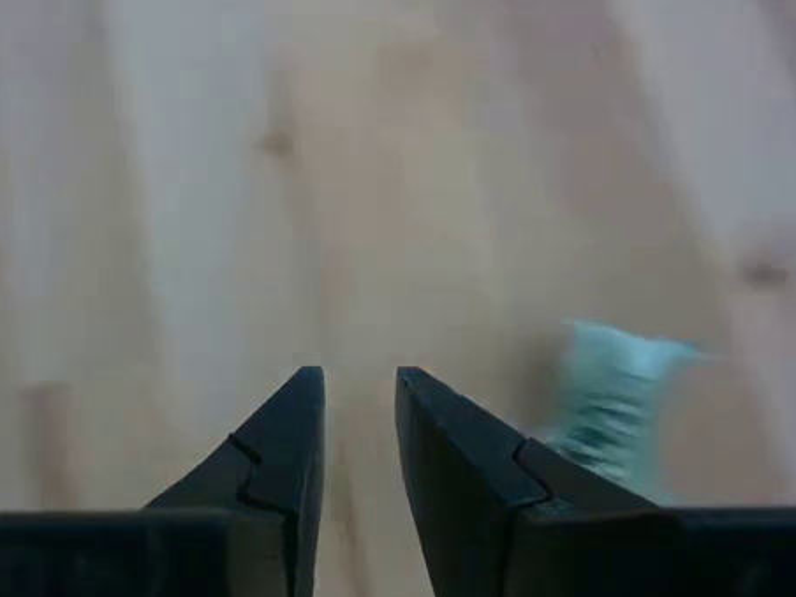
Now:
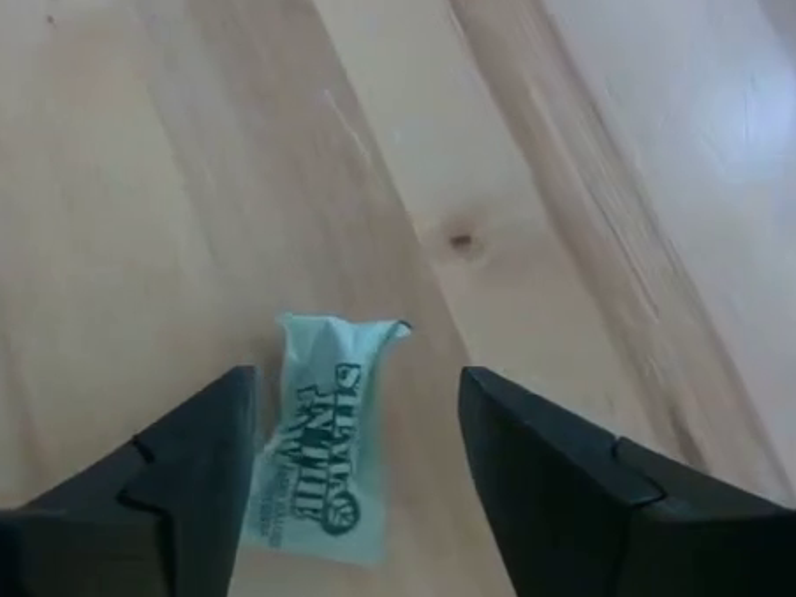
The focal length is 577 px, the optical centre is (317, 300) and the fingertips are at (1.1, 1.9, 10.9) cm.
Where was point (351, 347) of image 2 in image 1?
[633, 360]
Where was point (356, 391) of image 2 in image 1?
[639, 402]
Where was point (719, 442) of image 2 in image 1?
out of view
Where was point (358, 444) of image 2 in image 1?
[636, 450]
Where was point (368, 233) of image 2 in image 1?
[664, 254]
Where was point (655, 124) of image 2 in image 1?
out of view
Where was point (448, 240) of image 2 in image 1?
[754, 268]
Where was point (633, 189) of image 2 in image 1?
out of view
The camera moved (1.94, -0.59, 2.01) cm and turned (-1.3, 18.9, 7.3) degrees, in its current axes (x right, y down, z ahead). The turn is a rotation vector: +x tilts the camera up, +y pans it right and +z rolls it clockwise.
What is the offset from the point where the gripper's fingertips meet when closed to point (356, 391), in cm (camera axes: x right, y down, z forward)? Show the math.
Match in image 1: (639, 402)
Lens distortion: small
With the camera's turn undone = (639, 402) rotated by (1.3, -18.9, -7.3) degrees = (429, 352)
Parallax in x = 429 − 356 = 73 px
Pixels from centre = 429 − 317 = 112 px
Depth = (focal length × move right − pixels from centre × move ahead) / parallax = (577 × 1.94 − 112 × 2.01) / 73 = (1119.38 − 225.12) / 73 = 894.26 / 73 = 12.3 cm
Right of the camera = (x − centre x) × depth / focal length = (356 − 317) × 12.3 / 577 = 0.8 cm
Down from the camera = (y − centre y) × depth / focal length = (391 − 300) × 12.3 / 577 = 1.9 cm
Offset = (right, down, depth) − fingertips = (0.8, 1.9, 12.3) − (1.1, 1.9, 10.9) = (-0.3, 0.0, 1.4) cm
Between the fingers? maybe
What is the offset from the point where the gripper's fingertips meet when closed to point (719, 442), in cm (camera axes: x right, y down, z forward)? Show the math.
Match in image 1: out of view, so can't triangulate
Depth by eye ≈ 12.9 cm
Right of the camera = (x − centre x) × depth / focal length = (719 − 317) × 12.9 / 577 = 9.0 cm
Down from the camera = (y − centre y) × depth / focal length = (442 − 300) × 12.9 / 577 = 3.2 cm
Offset = (right, down, depth) − fingertips = (9.0, 3.2, 12.9) − (1.1, 1.9, 10.9) = (7.9, 1.3, 2.0) cm
Between the fingers? no
